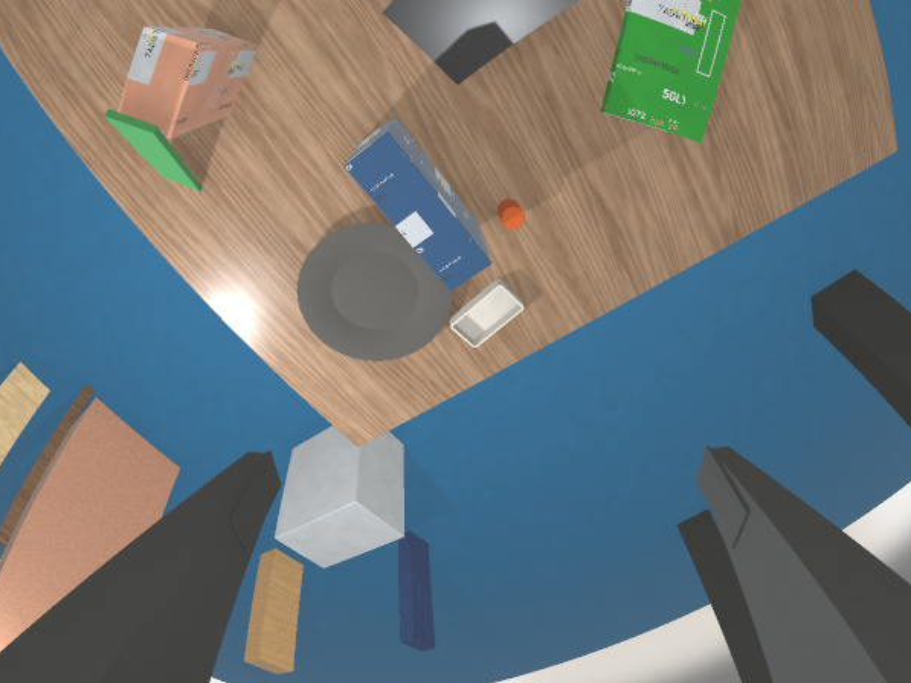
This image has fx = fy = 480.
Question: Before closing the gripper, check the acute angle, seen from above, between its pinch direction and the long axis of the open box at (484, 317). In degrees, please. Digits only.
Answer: 41

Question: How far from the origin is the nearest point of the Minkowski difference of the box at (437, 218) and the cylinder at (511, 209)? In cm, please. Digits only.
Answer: 2.6

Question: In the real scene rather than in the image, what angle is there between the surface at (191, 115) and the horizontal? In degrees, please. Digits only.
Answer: 90

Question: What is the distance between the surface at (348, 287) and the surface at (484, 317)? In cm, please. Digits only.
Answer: 17.8

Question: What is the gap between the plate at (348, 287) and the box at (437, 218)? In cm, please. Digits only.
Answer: 0.7

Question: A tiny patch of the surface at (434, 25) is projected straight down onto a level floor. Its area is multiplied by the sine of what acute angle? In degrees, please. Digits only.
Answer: 52

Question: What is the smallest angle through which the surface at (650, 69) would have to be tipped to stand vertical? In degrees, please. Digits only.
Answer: 90

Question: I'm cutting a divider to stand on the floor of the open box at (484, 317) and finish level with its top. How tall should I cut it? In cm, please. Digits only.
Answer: 1.5

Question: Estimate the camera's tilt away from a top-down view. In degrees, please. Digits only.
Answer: 34

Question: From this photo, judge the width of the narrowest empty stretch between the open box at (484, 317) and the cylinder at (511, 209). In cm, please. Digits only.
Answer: 7.8

